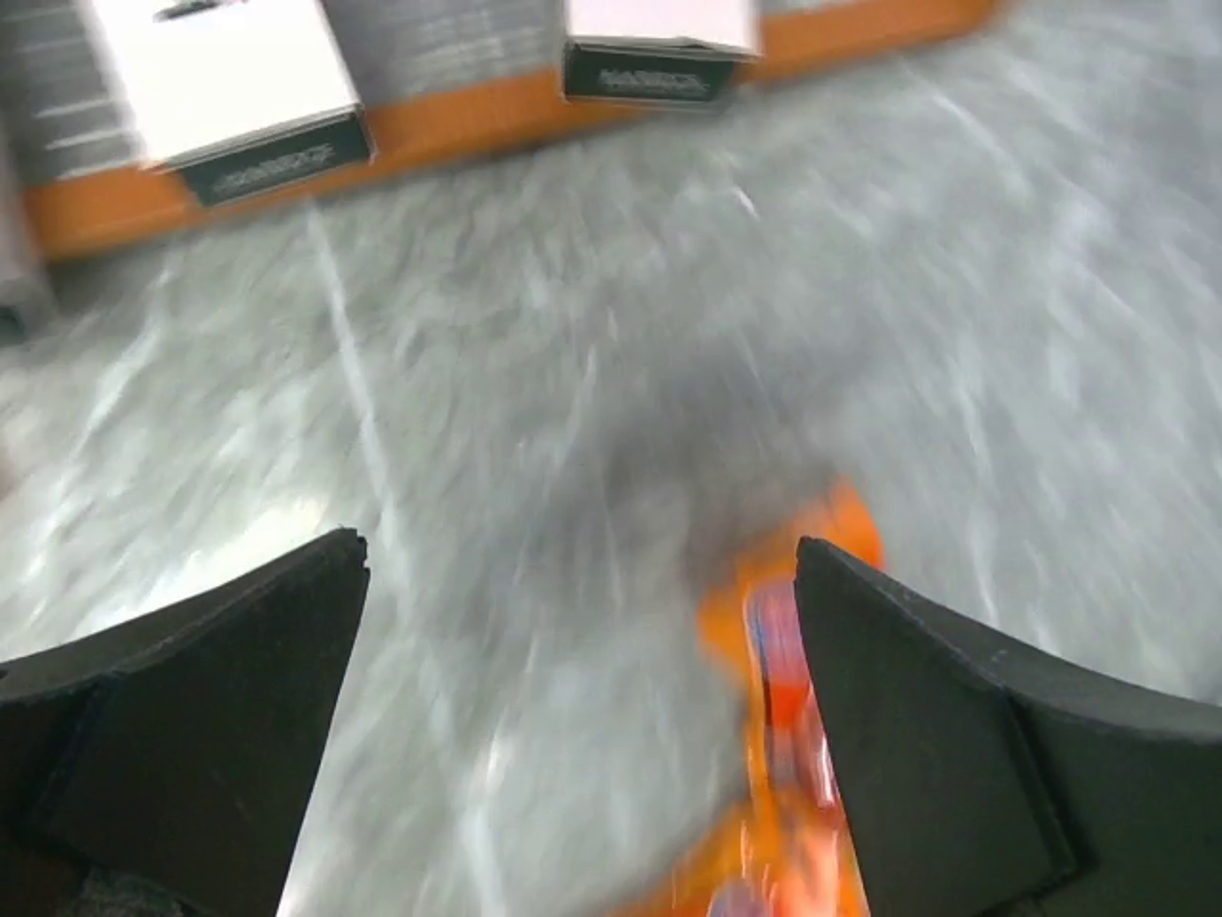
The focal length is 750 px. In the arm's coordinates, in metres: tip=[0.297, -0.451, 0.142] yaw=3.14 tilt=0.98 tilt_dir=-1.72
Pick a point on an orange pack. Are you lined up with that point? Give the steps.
Orange pack: at (778, 858)
Going straight down, the gripper lands at: (524, 540)
Gap right in the picture ≈ 0.090 m
Gap up in the picture ≈ -0.111 m
Picture right, in the arm's axes = (cos(yaw), sin(yaw)) = (cos(3.14), sin(3.14)) = (-1.000, 0.002)
Picture up, in the arm's axes = (-sin(yaw), cos(yaw)) = (-0.002, -1.000)
Move = gap right * picture right + gap up * picture up = 0.090 * (-1.000, 0.002) + (-0.111) * (-0.002, -1.000) = (-0.090, 0.111) m
Target = tip + move = (0.297, -0.451) + (-0.090, 0.111) = (0.207, -0.340) m
Length of the move = sqrt((-0.090)^2 + 0.111^2) = 0.143 m
Lined up (within 0.02 m)? 0.143 >= 0.02, so no
